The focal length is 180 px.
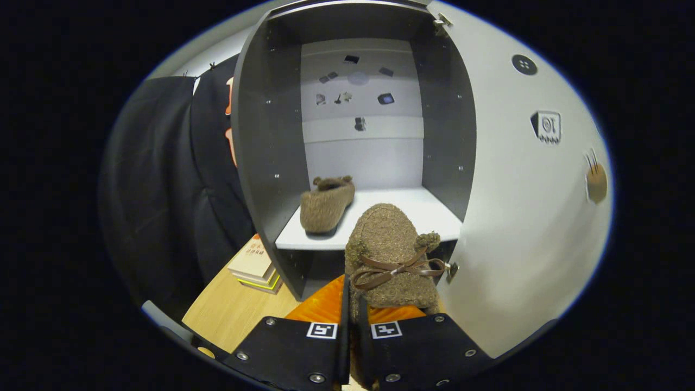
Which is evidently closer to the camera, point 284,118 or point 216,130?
point 284,118

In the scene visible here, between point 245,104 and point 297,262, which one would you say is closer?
point 245,104

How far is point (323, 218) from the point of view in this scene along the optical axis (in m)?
0.256

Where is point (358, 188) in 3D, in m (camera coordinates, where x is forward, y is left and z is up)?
(0.517, -0.020, 0.046)

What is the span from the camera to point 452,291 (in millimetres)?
257

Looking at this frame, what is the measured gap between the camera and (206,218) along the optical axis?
75.9 cm

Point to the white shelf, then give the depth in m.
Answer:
(428, 212), 0.349 m

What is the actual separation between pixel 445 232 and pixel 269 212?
0.296m

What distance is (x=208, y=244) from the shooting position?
0.757 metres

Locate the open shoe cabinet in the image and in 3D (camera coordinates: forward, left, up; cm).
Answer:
(260, 163), at (24.5, 14.1, 7.0)

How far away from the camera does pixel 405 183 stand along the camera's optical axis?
50.5 cm

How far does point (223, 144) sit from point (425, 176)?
0.925 m

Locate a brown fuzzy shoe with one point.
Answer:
(388, 244)

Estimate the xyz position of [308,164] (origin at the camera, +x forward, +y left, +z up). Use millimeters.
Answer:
(485, 123, 125)

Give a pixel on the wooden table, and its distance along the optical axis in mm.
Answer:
[233, 309], 377 mm

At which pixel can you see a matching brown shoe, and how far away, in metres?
[325,204], 0.258 metres

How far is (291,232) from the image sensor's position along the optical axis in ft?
0.988

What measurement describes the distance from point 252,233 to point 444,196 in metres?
1.010

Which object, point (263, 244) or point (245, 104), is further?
point (263, 244)

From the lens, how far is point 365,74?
1.221ft

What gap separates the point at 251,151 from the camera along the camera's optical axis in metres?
0.217

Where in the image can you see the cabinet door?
[522,218]

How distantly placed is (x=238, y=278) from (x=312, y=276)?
29.5 cm
